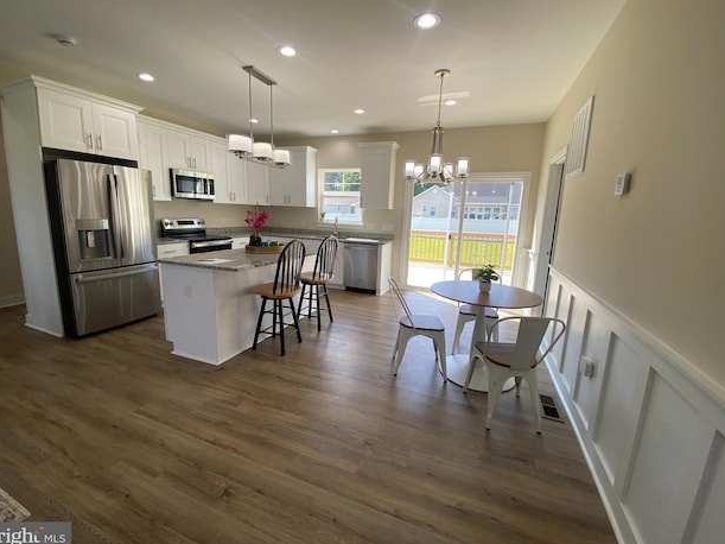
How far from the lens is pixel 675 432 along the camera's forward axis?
1.19m

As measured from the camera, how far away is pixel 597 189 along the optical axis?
2.22 meters

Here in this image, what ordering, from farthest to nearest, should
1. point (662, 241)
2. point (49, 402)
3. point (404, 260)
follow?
point (404, 260) > point (49, 402) > point (662, 241)

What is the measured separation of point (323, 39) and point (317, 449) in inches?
118

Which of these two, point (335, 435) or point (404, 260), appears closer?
point (335, 435)

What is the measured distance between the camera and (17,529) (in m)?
1.38

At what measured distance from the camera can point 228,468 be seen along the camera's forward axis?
5.78ft

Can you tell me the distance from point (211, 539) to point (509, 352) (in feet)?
6.81

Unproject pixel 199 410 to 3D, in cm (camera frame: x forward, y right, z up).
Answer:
(224, -118, -100)

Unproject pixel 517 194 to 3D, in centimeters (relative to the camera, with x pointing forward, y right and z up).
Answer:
(496, 247, 124)

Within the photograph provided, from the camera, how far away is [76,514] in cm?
146

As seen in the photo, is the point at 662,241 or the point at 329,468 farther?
the point at 329,468

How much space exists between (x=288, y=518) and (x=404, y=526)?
0.55 m

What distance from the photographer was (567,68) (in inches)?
112

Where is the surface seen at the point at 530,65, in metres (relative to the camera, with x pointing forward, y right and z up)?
(2.82, 1.53, 1.88)

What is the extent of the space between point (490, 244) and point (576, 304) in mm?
2951

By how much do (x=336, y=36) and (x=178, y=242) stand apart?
11.1 feet

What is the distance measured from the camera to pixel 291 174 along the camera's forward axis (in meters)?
5.87

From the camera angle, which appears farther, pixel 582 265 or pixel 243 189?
pixel 243 189

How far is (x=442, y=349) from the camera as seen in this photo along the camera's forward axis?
266cm

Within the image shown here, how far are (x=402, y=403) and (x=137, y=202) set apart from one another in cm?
366

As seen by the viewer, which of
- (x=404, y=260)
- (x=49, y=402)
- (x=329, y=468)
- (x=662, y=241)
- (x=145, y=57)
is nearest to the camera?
(x=662, y=241)

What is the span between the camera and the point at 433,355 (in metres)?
3.21
